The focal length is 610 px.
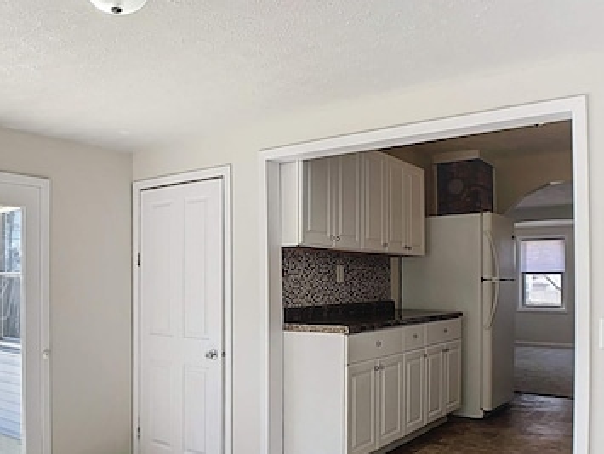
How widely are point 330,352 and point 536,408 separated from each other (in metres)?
3.48

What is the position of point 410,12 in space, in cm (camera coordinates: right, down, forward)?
(38, -77, 238)

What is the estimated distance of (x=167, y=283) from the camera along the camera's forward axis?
419 centimetres

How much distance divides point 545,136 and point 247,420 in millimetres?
3335

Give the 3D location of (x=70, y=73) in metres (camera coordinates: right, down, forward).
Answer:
(-1.08, -0.71, 2.85)

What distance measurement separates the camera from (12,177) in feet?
12.2

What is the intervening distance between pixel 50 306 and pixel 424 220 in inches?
134

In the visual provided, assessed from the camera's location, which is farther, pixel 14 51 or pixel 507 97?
pixel 507 97

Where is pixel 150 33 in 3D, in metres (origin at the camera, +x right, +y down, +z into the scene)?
(-0.60, -0.75, 2.45)

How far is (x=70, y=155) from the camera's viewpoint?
4072 mm

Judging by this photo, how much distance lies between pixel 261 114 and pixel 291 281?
1.24 meters

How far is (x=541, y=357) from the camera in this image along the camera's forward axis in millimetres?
9818

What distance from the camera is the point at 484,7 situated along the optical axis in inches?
93.2

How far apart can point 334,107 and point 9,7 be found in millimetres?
1797

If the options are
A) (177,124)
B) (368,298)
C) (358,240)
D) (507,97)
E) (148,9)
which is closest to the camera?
(148,9)

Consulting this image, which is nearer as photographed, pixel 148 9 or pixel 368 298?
pixel 148 9

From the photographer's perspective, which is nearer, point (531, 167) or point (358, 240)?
point (358, 240)

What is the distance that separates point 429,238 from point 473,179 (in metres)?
0.67

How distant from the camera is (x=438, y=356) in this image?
4975 mm

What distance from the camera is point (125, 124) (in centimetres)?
373

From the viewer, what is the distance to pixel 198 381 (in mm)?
3950

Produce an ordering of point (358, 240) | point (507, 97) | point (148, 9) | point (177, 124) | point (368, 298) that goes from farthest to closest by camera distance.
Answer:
point (368, 298) > point (358, 240) > point (177, 124) > point (507, 97) > point (148, 9)

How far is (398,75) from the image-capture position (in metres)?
3.06
